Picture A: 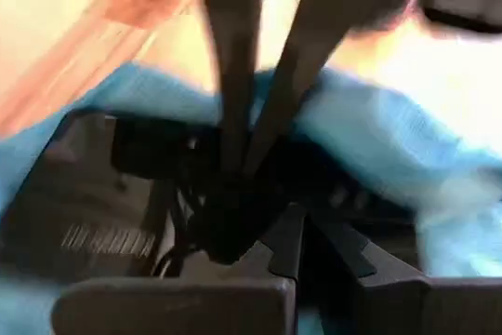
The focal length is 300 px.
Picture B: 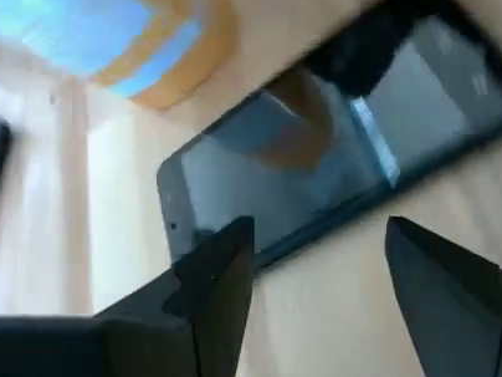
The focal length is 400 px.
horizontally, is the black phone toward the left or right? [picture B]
Right

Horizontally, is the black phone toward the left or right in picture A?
Left

